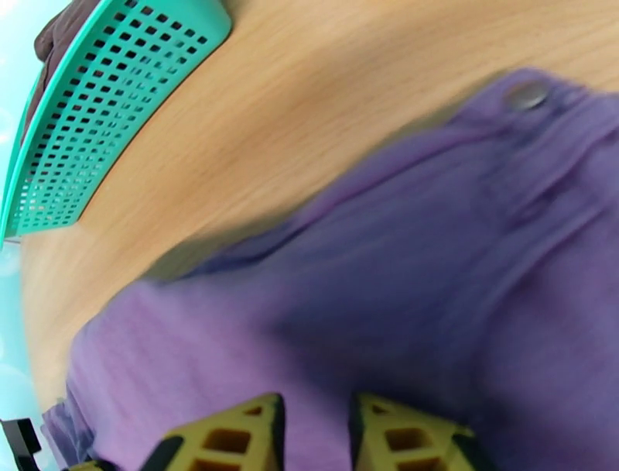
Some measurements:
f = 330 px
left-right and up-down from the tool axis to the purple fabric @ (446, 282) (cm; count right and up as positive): (4.3, 2.4)
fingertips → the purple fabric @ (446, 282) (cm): 5.8
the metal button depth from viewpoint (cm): 10.1
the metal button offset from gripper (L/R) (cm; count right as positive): 8.4
